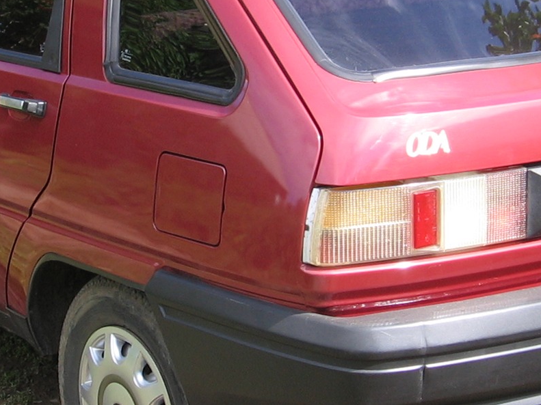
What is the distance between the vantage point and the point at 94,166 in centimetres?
336

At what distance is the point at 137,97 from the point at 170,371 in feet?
2.18

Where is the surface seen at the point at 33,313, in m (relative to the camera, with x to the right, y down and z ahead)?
(-0.65, 0.30, 3.76)

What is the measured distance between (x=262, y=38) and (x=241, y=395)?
2.60 feet

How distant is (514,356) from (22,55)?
159 centimetres

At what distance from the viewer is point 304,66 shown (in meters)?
2.95

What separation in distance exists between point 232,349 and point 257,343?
9 centimetres

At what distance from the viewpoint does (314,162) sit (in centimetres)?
283

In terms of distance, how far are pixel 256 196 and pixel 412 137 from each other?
35 cm

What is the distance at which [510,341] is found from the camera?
292 centimetres

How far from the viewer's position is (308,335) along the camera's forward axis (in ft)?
9.37

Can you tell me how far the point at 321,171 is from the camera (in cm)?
283

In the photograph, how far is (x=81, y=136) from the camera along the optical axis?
340 centimetres

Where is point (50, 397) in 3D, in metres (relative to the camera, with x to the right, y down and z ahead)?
(-0.72, 0.64, 4.48)

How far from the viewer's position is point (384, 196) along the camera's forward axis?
9.37ft

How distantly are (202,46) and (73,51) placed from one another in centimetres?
49

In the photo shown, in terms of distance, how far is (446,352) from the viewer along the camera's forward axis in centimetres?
287

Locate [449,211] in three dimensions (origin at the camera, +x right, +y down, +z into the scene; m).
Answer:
(0.38, 0.02, 2.91)
